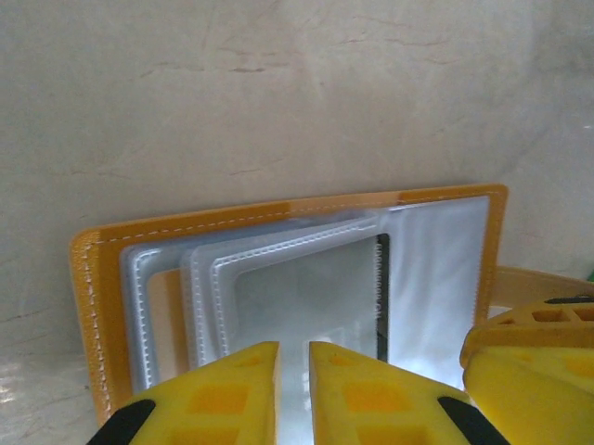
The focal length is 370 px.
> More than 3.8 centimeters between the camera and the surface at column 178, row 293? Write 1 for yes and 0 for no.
1
